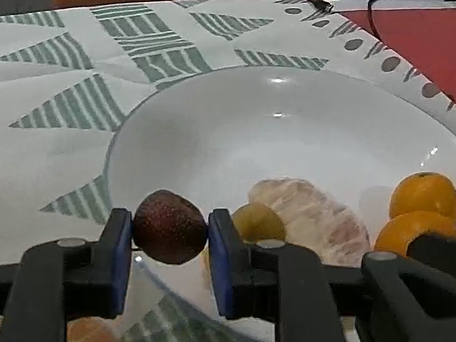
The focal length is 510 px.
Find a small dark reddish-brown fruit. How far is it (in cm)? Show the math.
Position in the image: (168, 225)
Endpoints: (139, 205), (198, 252)
Span in the image = √((198 − 139)² + (252 − 205)²) = 75 px
Physical span ≈ 2.2 cm
Depth = focal length × physical span / span in the image = 510 × 2.2 / 75 = 15.0 cm
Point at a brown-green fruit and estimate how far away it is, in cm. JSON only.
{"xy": [255, 222], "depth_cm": 22.4}
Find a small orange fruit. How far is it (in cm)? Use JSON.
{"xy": [427, 191], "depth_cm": 22.9}
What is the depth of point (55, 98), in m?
0.335
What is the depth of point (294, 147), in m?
0.303
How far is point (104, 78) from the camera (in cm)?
36.1
